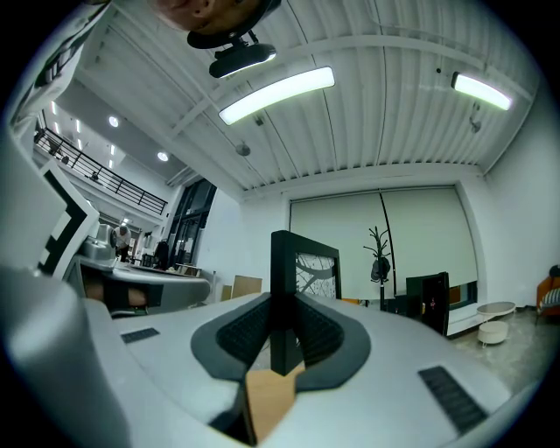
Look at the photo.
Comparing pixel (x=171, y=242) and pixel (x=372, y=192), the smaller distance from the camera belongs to pixel (x=372, y=192).
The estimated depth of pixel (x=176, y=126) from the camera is 132 cm.
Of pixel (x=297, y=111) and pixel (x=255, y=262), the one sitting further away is pixel (x=255, y=262).
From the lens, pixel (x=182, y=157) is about 187 cm away.
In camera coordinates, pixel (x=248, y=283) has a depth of 232 cm.
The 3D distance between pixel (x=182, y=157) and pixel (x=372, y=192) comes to 355 cm.
